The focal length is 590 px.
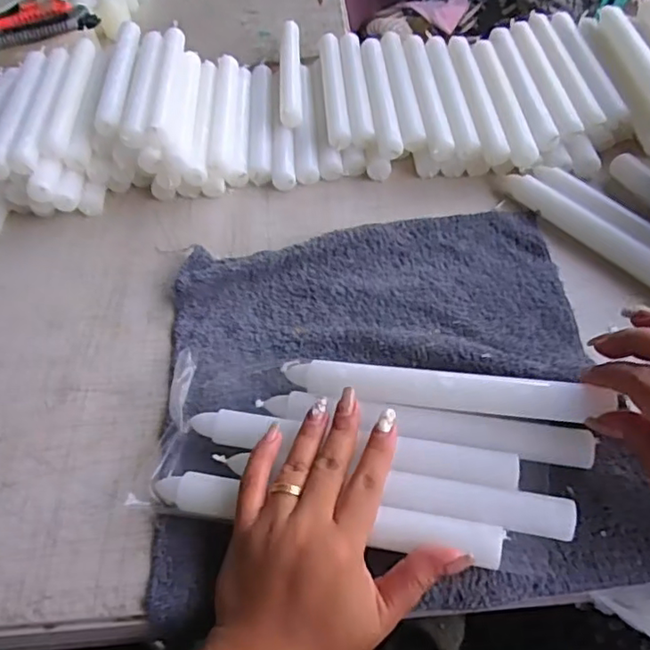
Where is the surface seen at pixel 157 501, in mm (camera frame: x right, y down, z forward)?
(-102, 108, 361)

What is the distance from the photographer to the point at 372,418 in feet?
1.16

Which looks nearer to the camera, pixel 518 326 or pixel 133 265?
pixel 518 326

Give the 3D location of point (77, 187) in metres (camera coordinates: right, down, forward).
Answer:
(-0.222, -0.123, 0.532)

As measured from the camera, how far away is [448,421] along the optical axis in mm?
352

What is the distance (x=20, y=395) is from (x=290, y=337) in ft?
0.66

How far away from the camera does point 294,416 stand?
370 mm

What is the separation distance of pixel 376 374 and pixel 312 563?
0.12 m

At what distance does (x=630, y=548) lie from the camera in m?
0.32

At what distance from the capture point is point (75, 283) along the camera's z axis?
50.5 centimetres

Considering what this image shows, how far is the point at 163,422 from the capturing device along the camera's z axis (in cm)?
40.5

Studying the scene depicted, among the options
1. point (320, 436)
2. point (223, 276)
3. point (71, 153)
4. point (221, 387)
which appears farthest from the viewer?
point (71, 153)

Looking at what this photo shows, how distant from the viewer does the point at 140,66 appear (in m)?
0.58

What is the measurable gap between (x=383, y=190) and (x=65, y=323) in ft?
0.98

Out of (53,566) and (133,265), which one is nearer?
(53,566)

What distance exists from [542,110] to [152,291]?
37.6 centimetres

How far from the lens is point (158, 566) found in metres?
0.34

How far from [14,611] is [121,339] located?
0.642 ft

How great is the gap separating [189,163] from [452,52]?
0.986 ft

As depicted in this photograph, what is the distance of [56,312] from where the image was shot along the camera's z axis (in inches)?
19.16

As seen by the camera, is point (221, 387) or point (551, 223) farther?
point (551, 223)

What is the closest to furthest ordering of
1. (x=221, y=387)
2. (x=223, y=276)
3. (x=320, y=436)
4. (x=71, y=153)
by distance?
(x=320, y=436), (x=221, y=387), (x=223, y=276), (x=71, y=153)

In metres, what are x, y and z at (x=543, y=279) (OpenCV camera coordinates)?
(0.166, -0.035, 0.449)
